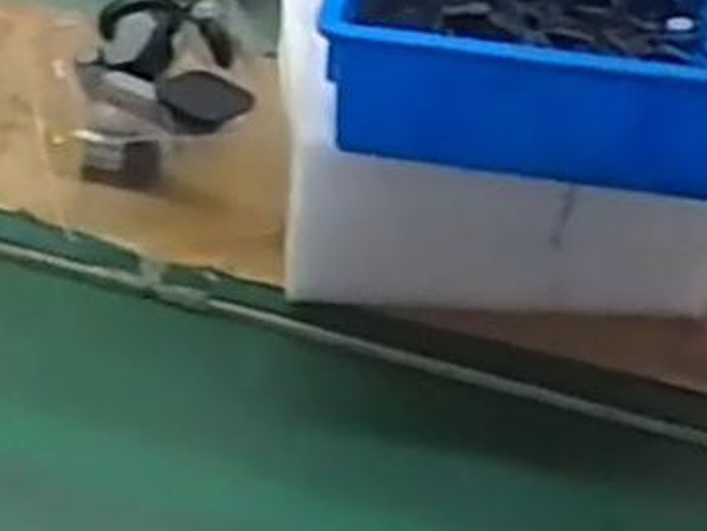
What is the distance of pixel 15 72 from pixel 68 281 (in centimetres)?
29.4

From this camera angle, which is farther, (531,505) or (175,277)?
(175,277)

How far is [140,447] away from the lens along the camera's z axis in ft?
3.035

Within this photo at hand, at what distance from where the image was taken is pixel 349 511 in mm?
890

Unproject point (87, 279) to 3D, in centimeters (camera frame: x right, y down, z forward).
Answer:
(-18.6, 1.0, 93.9)

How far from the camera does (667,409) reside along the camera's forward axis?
3.092 feet

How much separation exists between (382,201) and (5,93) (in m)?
0.401

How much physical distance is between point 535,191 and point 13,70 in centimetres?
51.2

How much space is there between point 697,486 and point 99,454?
39.3cm

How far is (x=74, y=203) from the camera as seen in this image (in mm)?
980

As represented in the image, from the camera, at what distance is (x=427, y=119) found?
813mm

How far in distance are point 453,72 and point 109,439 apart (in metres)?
0.352

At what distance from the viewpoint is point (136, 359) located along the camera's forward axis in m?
0.927

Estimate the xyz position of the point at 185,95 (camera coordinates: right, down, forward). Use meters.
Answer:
(-0.119, -0.121, 0.959)

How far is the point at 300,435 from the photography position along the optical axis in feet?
2.964

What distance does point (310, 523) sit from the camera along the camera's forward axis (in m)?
0.899

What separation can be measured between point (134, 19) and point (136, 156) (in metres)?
0.104

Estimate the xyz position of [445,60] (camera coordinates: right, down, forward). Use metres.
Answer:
(0.052, -0.117, 0.784)

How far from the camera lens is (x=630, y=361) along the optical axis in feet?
3.266

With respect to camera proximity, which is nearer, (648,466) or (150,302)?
(648,466)

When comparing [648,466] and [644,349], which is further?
[644,349]
